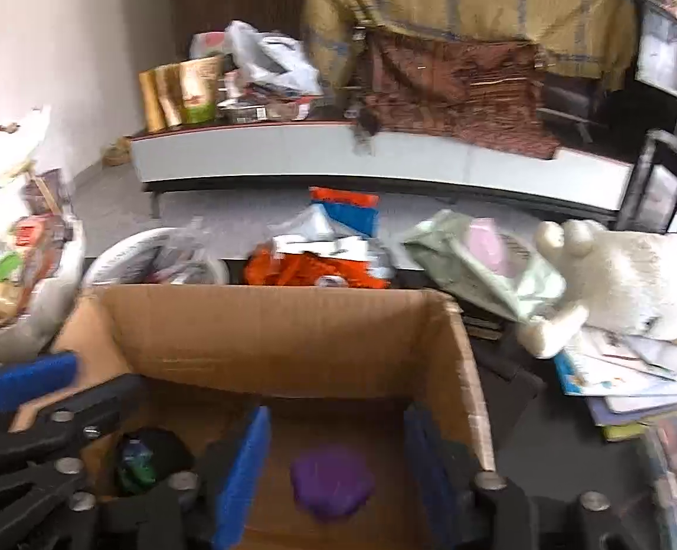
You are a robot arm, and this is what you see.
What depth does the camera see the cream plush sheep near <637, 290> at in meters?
0.27 meters.
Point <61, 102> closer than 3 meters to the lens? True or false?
True.
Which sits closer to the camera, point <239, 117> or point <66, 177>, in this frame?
Point <239, 117>.
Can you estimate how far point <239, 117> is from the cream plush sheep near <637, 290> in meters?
1.25 meters.
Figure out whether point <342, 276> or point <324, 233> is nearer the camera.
Point <342, 276>.
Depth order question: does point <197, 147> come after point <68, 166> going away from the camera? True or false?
False.
